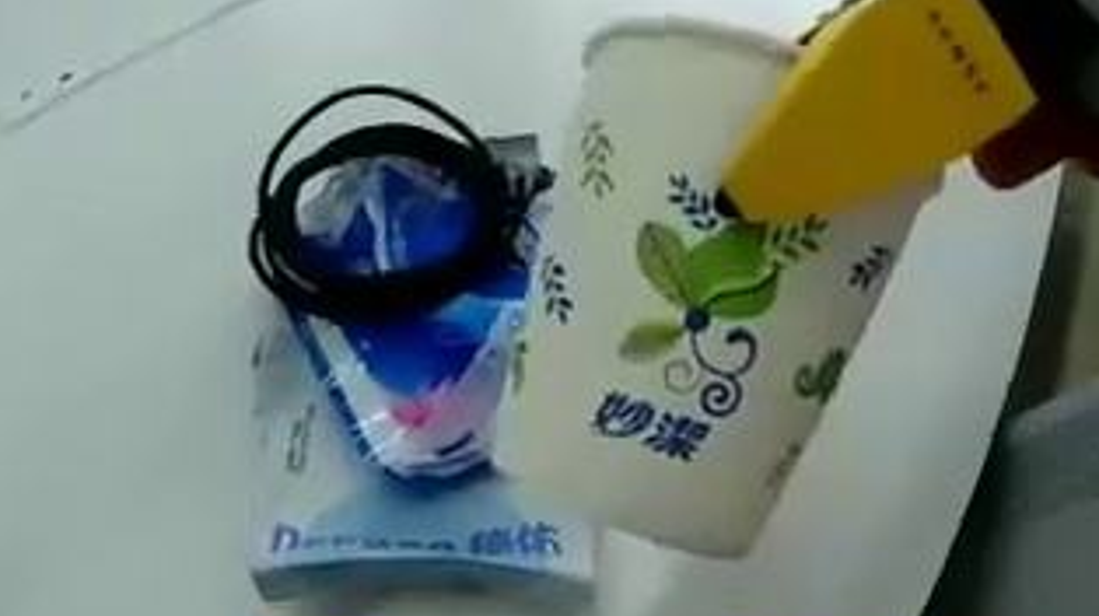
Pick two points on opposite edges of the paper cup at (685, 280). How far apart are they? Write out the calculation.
Real size: about 5.6 cm
Endpoints: (549, 215), (849, 359)
Size in pixels = sqrt((849 - 549)^2 + (359 - 215)^2) = 333 px
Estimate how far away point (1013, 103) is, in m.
0.09
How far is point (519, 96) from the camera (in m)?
0.41
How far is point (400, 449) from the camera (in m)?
0.23
